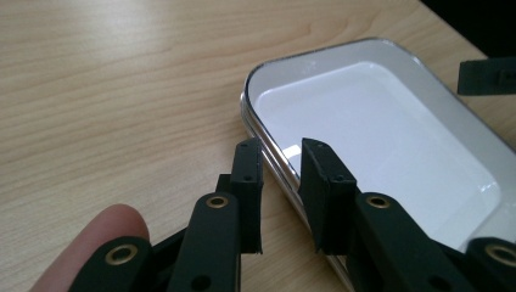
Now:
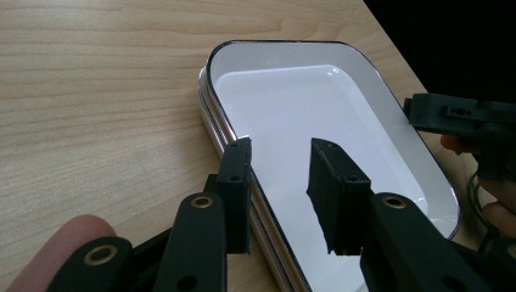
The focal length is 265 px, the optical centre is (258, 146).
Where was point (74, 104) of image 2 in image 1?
[146, 130]
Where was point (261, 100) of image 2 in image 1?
[298, 101]
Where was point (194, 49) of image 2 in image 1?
[233, 68]
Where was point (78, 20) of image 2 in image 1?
[141, 64]
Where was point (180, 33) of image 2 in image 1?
[220, 57]
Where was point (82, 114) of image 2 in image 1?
[152, 137]
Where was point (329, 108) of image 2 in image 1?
[368, 97]
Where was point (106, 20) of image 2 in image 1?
[161, 60]
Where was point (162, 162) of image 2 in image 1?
[218, 167]
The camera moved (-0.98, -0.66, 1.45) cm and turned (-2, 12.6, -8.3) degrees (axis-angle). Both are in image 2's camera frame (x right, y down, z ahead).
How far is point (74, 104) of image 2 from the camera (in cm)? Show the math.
Same point in image 1: (146, 130)
Lens distortion: small
With the camera's turn undone = (146, 130) rotated by (2, -12.6, 8.3) degrees = (73, 95)
Shift in y = 95 − 104 = -9 px, too small to triangulate
Estimated depth ≈ 11.9 cm
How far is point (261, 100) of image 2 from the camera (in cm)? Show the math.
Same point in image 1: (298, 101)
Lens distortion: small
With the camera's turn undone = (298, 101) rotated by (2, -12.6, 8.3) degrees = (246, 94)
Shift in x = 246 − 261 = -15 px
Pixels from centre = 246 − 258 = -12 px
Depth = (focal length × move right − pixels from centre × move ahead) ÷ shift = (265 × (-0.98) − (-12) × 1.45) ÷ (-15) = (-259.7 − (-17.4)) ÷ (-15) = -242.3 ÷ (-15) = 16.2 cm
